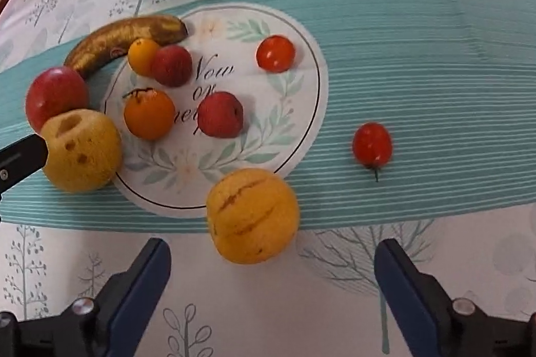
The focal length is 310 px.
The cherry tomato at (275, 53) doesn't move. Which direction in the frame, up or down, does the small orange fruit at (150, 111) have to travel to reach it? up
In the photo, does the cherry tomato at (275, 53) lie right or left of the small orange fruit at (150, 111)? right
Is the cherry tomato at (275, 53) narrow enough to grasp if the fingers open to 4 cm? yes
